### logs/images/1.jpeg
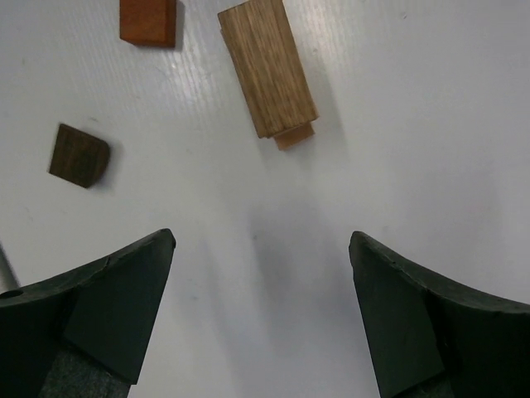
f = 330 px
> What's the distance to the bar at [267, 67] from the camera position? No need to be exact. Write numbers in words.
One hundred forty-eight millimetres
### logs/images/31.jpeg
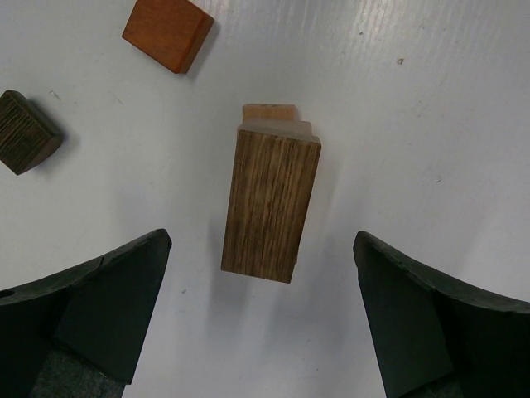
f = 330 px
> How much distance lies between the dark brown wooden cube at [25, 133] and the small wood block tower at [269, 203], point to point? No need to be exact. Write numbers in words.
One hundred thirty-eight millimetres
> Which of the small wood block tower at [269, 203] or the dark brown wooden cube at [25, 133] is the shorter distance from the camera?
The small wood block tower
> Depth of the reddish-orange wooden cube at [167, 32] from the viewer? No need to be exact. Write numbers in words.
One hundred forty-four millimetres
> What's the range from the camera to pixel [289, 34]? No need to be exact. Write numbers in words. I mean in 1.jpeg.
One hundred forty-five millimetres
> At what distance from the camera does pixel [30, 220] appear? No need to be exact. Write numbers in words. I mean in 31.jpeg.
Two hundred five millimetres
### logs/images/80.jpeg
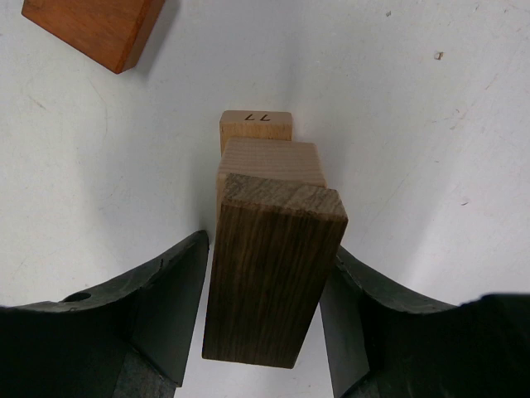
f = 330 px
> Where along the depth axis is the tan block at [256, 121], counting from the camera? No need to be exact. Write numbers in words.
One hundred ten millimetres
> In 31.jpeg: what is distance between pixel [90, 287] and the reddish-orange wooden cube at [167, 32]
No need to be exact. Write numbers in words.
One hundred thirteen millimetres
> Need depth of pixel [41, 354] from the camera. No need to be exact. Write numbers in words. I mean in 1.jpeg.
Sixty-seven millimetres
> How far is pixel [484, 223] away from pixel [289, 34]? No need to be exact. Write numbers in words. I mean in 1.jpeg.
One hundred seventy-seven millimetres
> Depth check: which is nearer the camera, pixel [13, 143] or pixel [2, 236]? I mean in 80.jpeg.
Pixel [13, 143]
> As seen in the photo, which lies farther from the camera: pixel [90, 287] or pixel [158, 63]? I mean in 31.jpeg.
Pixel [158, 63]
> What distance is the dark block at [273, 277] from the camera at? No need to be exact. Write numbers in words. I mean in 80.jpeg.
Eighty-three millimetres
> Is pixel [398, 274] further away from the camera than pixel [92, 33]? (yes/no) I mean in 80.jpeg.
Yes
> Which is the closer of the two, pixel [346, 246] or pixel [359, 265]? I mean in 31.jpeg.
Pixel [359, 265]
